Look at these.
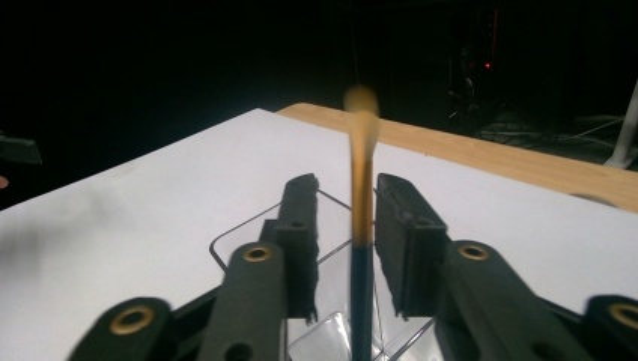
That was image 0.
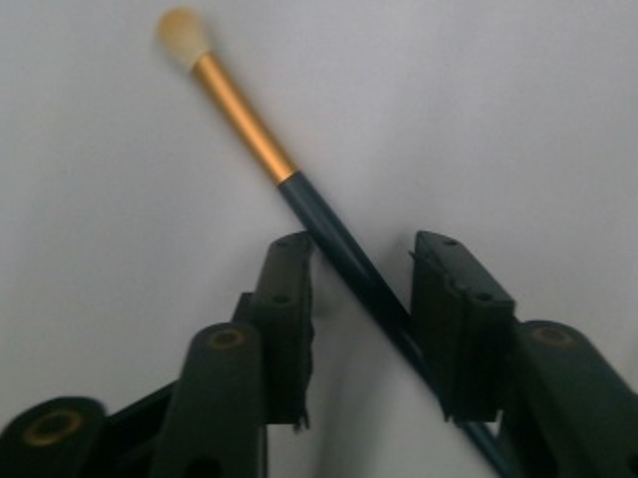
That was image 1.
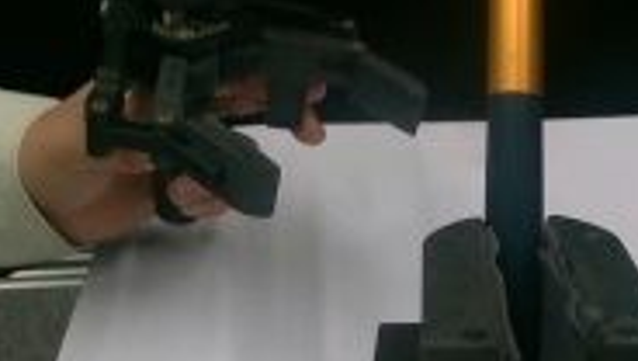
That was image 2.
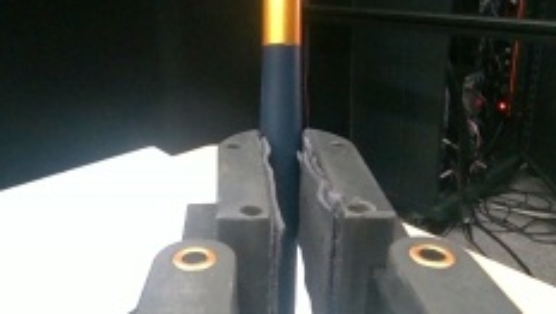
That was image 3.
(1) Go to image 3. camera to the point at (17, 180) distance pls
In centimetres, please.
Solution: Roughly 115.9 centimetres
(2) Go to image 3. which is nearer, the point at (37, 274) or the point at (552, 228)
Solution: The point at (37, 274)
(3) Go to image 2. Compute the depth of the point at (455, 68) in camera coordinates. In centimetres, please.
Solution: Roughly 115.5 centimetres
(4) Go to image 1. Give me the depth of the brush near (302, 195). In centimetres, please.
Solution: Roughly 10.8 centimetres
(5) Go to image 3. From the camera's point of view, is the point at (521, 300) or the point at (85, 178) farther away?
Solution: The point at (85, 178)
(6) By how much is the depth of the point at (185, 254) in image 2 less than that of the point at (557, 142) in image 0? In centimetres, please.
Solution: 112.0 centimetres
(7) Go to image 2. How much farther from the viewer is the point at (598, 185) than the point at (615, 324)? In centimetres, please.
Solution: Roughly 38.3 centimetres
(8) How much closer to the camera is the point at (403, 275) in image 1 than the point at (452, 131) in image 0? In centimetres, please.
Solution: 150.4 centimetres
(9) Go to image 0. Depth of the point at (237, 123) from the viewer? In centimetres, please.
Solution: Roughly 60.5 centimetres
